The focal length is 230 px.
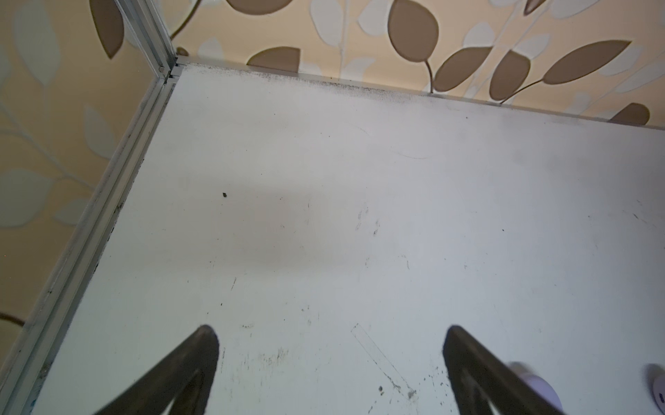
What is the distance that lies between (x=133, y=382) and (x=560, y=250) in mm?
548

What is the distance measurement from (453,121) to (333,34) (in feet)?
0.86

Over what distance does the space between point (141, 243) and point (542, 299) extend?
50.7cm

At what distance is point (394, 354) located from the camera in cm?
25.6

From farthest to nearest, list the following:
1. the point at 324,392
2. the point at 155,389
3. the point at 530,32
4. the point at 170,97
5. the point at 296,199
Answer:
1. the point at 530,32
2. the point at 170,97
3. the point at 296,199
4. the point at 324,392
5. the point at 155,389

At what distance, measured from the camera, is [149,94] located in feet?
1.29

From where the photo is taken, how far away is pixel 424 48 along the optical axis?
0.42 m

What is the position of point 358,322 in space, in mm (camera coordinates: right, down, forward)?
(30, 124, 265)

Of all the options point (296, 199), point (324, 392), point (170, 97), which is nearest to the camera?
point (324, 392)

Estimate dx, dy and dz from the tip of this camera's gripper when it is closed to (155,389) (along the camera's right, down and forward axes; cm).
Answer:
(-4.8, -0.4, -3.0)

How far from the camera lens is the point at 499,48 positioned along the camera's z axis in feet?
1.36

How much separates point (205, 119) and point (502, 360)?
49.8 cm

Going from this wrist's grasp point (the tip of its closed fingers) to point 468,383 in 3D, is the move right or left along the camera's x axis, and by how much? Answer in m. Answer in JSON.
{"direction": "right", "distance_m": 0.048}

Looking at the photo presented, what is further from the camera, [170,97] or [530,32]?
[530,32]

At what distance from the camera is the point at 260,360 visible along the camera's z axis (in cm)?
23.7

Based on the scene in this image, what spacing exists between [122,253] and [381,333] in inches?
11.99

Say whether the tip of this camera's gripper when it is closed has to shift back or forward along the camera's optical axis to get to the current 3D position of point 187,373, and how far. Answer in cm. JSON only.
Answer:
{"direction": "back", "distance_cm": 1.7}

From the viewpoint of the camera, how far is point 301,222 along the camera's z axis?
0.31m

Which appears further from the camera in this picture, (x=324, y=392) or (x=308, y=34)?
(x=308, y=34)

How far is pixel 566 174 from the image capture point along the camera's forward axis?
41.7cm

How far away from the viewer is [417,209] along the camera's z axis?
13.40 inches

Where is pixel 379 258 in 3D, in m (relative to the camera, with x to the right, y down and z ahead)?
(0.060, 0.063, 0.301)

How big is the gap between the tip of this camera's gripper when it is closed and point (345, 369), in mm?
186

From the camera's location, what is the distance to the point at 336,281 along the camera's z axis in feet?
0.92

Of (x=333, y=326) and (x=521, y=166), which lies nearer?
(x=333, y=326)

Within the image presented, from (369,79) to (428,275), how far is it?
36.4 cm

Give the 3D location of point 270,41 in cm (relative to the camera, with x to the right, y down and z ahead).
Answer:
(-11.0, -27.3, 41.2)
